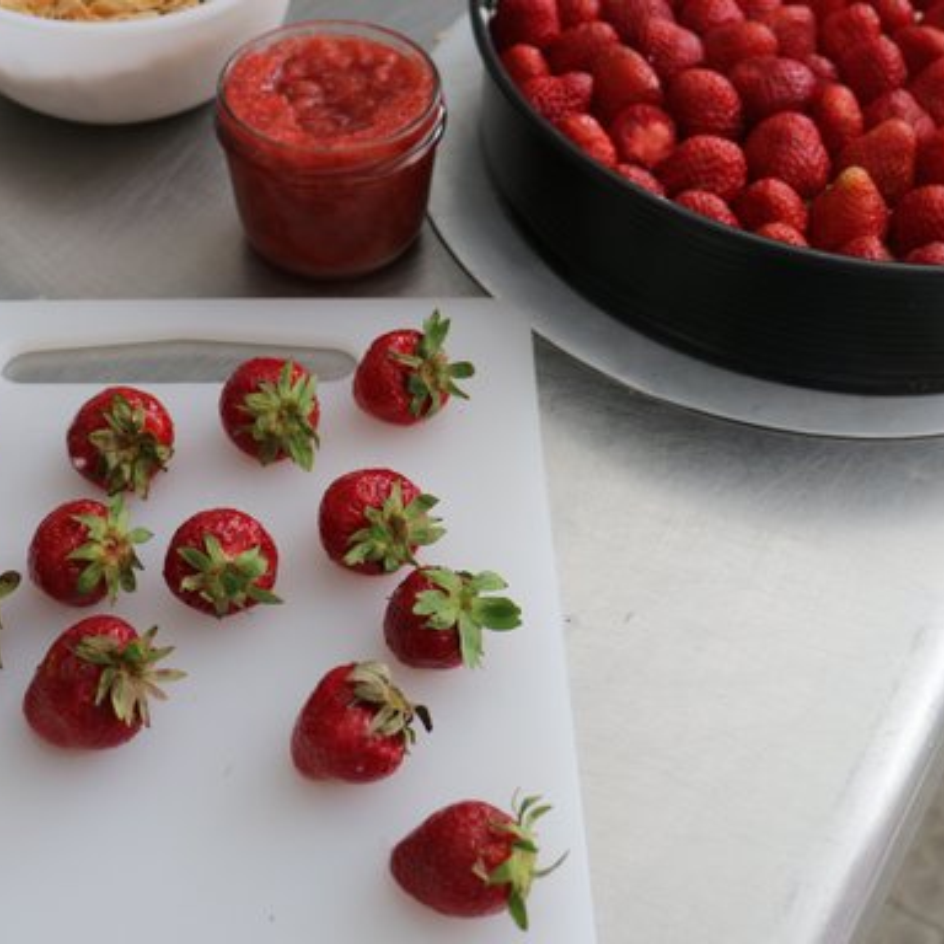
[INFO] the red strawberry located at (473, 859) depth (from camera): 25.5 inches
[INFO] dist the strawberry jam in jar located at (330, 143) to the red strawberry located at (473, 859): 10.4 inches
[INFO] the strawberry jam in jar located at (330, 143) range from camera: 30.7 inches
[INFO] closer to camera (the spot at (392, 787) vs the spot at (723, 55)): the spot at (392, 787)
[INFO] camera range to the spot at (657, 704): 28.1 inches
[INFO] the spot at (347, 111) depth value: 31.6 inches
